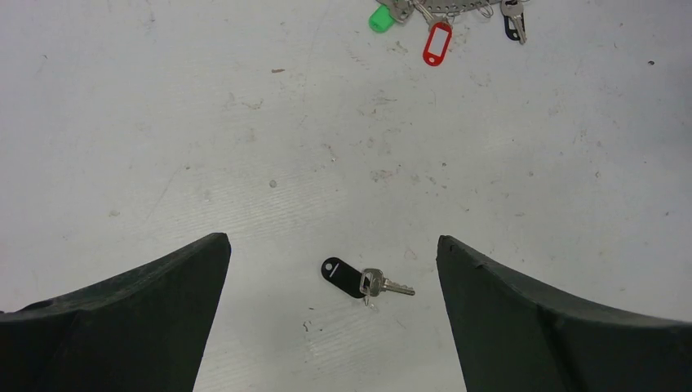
Toward the green-tagged key near (380, 22), does the small silver key near (380, 285) need to move up or down in the image? up
Would advancing the gripper 20 in along its pointing direction leave the fingertips short of the point level with the green-tagged key near (380, 22)? no
gripper moves left: farther from the small silver key near (380, 285)? yes
Quick check: is the green-tagged key near (380, 22) left or right of the hand in the frame? right
